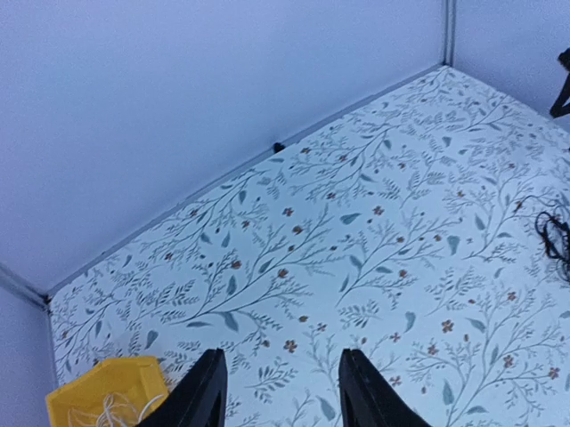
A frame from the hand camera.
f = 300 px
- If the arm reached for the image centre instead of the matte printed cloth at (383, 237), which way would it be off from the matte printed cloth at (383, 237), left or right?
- Left
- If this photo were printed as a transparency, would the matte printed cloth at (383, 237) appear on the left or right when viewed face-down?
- Left
